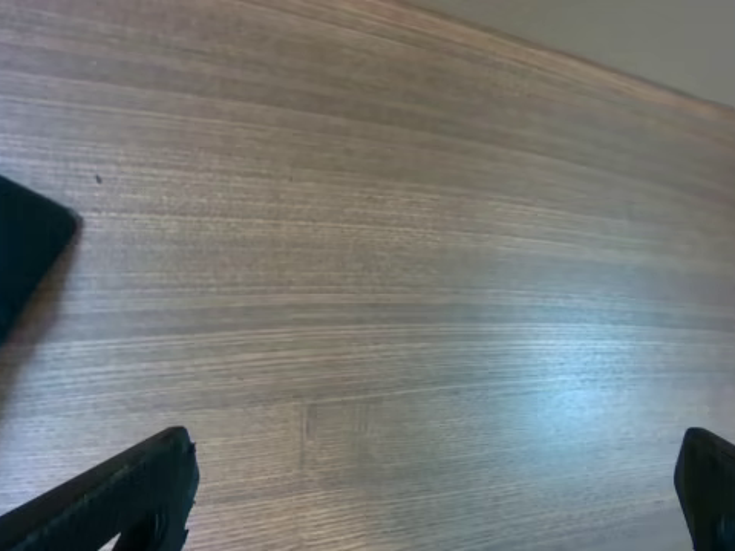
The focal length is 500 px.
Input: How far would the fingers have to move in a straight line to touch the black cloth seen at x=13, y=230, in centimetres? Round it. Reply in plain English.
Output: The separation between the fingertips and the black cloth seen at x=13, y=230 measures 25 centimetres.
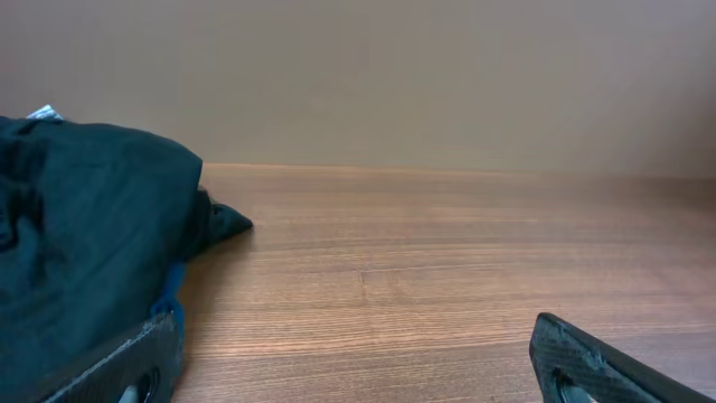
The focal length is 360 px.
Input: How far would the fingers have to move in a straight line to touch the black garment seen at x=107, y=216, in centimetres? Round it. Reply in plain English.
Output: The separation between the fingertips and the black garment seen at x=107, y=216 measures 27 centimetres.
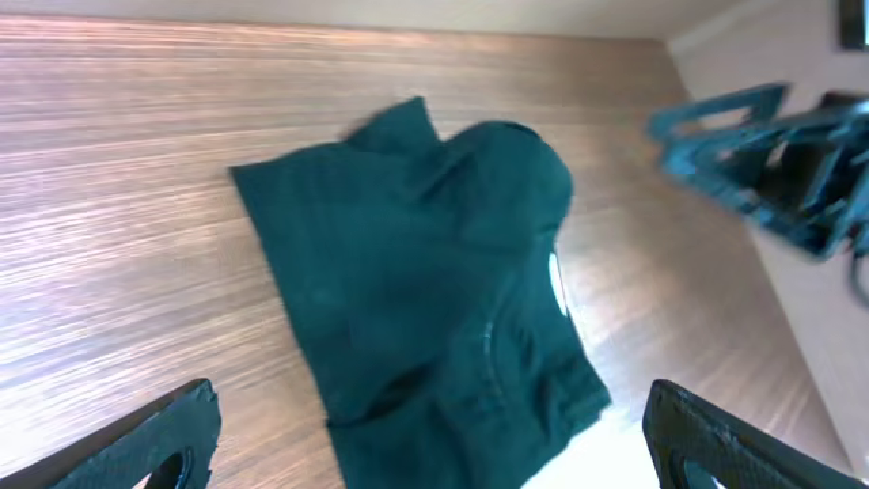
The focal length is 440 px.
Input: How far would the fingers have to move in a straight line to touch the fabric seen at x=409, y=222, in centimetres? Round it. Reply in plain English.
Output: The separation between the fingertips and the fabric seen at x=409, y=222 measures 27 centimetres.
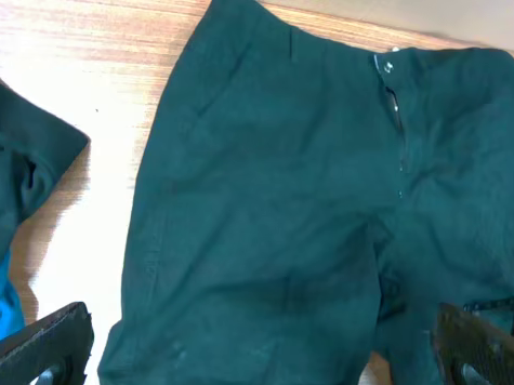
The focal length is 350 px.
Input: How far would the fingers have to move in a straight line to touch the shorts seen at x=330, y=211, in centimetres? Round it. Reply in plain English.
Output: The separation between the fingertips and the shorts seen at x=330, y=211 measures 32 centimetres.
